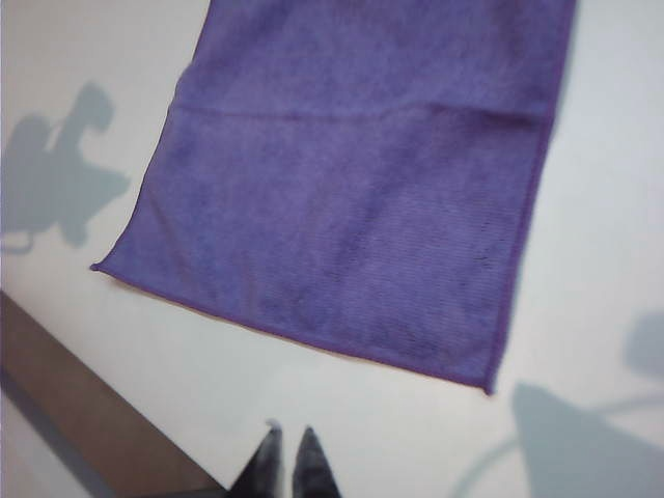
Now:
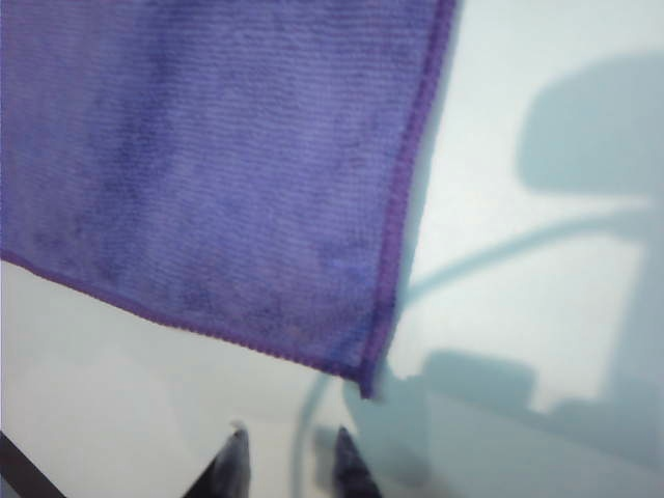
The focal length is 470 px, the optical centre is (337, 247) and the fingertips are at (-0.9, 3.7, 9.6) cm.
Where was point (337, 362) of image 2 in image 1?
[469, 376]
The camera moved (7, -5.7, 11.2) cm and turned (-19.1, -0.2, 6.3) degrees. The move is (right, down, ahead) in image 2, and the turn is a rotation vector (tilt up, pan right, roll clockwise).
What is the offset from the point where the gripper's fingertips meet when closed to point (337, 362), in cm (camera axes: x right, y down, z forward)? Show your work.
Match in image 1: (469, 376)
Lens distortion: small
With the camera's turn undone = (469, 376) rotated by (19.1, 0.2, -6.3) degrees = (471, 202)
Parallax in y = 202 − 362 = -160 px
Pixels from centre = 202 − 247 = -45 px
Depth = (focal length × move down − pixels from centre × move ahead) / parallax = (470 × (-5.7) − (-45) × 11.2) / (-160) = (-2679 − (-504)) / (-160) = -2175 / (-160) = 13.6 cm
Right of the camera = (x − centre x) × depth / focal length = (337 − 337) × 13.6 / 470 = 0.0 cm
Down from the camera = (y − centre y) × depth / focal length = (362 − 247) × 13.6 / 470 = 3.3 cm
From the fingertips = (right, down, depth) − fingertips = (0.0, 3.3, 13.6) − (-0.9, 3.7, 9.6) = (0.9, -0.4, 4.0) cm
Between the fingers? no
